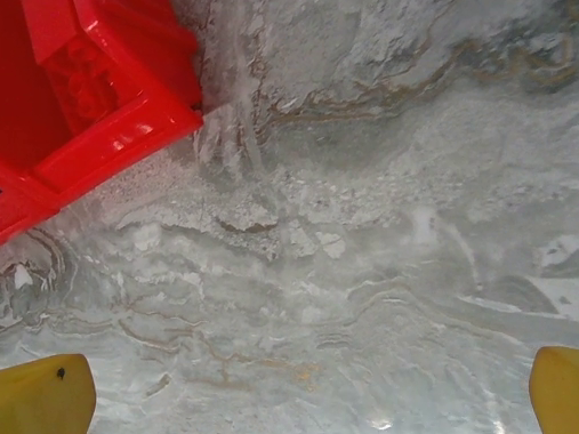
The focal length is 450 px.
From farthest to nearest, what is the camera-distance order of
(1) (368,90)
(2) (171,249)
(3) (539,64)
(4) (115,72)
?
(2) (171,249) → (4) (115,72) → (1) (368,90) → (3) (539,64)

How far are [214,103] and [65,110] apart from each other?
95mm

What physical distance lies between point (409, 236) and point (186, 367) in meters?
0.156

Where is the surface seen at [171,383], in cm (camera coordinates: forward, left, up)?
(27.7, 7.1, -10.1)

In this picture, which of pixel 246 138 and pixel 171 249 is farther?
pixel 171 249

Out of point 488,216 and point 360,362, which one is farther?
point 360,362

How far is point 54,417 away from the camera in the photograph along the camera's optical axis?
0.084 metres

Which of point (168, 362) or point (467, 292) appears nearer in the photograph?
point (467, 292)

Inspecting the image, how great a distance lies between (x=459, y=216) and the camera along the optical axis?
0.193m

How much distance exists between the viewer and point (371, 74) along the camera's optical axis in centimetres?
21.0

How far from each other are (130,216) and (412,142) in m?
0.184

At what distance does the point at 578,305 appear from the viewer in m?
0.173

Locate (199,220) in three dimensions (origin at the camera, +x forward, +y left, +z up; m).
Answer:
(0.262, 0.052, -0.002)

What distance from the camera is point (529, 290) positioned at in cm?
18.1

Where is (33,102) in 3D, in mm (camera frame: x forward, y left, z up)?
(267, 152, 68)

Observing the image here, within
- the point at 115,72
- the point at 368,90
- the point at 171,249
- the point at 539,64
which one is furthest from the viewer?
the point at 171,249

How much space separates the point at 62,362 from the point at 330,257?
0.151m

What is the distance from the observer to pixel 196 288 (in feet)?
0.869

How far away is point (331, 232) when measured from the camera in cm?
22.3

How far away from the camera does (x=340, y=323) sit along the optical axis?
0.222 m

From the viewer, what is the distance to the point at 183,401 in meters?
0.273

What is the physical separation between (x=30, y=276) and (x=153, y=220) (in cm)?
13.2

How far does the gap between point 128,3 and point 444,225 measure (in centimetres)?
17.7
